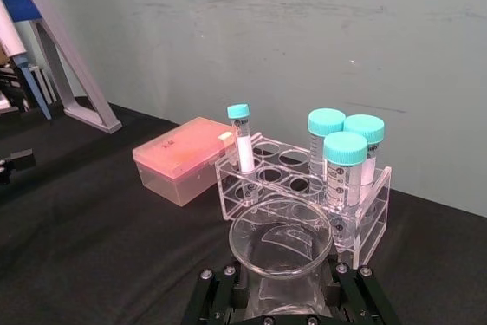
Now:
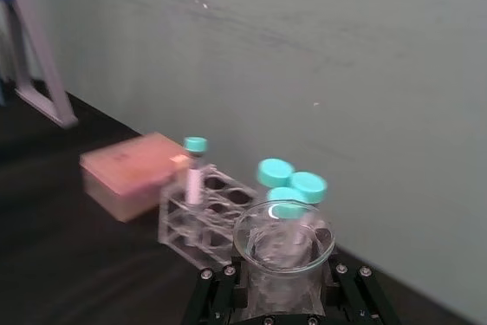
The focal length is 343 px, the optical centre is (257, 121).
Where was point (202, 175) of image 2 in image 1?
[252, 144]
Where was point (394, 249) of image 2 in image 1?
[467, 196]
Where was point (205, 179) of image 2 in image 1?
[256, 147]
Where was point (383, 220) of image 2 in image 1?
[449, 168]
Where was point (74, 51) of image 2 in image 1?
[108, 68]
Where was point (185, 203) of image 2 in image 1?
[240, 172]
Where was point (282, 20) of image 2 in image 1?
out of view
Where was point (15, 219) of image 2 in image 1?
[83, 220]
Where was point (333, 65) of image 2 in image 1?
[363, 15]
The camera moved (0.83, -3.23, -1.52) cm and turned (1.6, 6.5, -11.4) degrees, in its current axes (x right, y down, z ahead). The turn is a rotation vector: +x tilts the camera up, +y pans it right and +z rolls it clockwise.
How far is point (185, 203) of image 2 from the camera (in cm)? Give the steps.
Match in image 1: (240, 172)
Lens distortion: small
Without the rotation = (240, 172) rotated by (-1.6, -6.5, 11.4) degrees = (190, 174)
Disparity in y = 174 − 203 = -29 px
Pixels from centre = 174 − 121 = 53 px
Depth = (focal length × move down − pixels from centre × move ahead) ÷ disparity = (343 × (-3.23) − 53 × (-1.52)) ÷ (-29) = (-1107.89 − (-80.56)) ÷ (-29) = -1027.33 ÷ (-29) = 35.4 cm
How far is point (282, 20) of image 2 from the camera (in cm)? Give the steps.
Match in image 1: out of view, so can't triangulate
Estimated depth ≈ 69.4 cm
